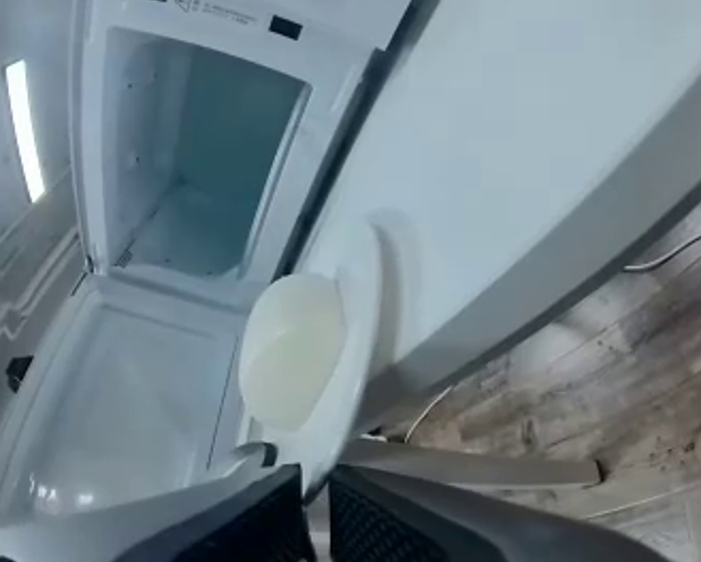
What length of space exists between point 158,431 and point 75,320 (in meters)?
0.161

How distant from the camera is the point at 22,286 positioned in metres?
2.217

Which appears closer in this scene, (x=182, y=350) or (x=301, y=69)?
(x=301, y=69)

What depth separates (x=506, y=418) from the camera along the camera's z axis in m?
0.824

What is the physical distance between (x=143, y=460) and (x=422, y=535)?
1.016ft

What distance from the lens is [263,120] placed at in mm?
464

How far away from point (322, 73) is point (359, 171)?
0.082m

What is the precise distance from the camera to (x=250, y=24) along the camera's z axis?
0.633 ft

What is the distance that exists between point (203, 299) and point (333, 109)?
0.272m

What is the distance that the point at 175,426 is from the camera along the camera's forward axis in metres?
0.282

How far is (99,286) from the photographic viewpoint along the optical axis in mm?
322

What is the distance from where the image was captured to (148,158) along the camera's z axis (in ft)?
1.312

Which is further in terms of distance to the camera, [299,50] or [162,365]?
[162,365]

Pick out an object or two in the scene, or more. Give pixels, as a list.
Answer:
- bowl (295,354)

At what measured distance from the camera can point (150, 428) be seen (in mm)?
268

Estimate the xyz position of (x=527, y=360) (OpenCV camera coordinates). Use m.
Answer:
(0.495, 0.213, 0.829)

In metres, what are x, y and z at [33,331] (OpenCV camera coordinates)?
(-3.082, 0.430, 2.244)

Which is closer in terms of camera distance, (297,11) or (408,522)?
(408,522)
